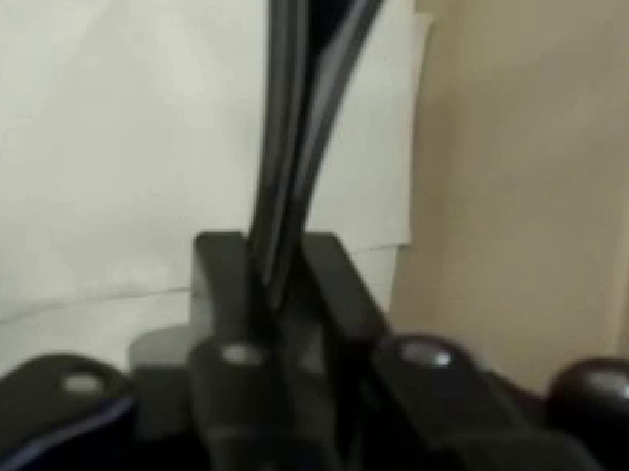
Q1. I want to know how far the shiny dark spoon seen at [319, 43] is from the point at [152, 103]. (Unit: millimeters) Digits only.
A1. 66

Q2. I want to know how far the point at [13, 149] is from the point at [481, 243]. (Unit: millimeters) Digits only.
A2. 96

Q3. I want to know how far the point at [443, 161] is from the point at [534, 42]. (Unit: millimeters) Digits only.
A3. 29

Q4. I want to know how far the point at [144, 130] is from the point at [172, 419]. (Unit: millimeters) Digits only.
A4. 90

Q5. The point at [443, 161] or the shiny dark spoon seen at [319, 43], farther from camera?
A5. point at [443, 161]

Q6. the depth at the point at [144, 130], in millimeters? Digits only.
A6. 203

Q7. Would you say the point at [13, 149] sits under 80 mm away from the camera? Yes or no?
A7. No.

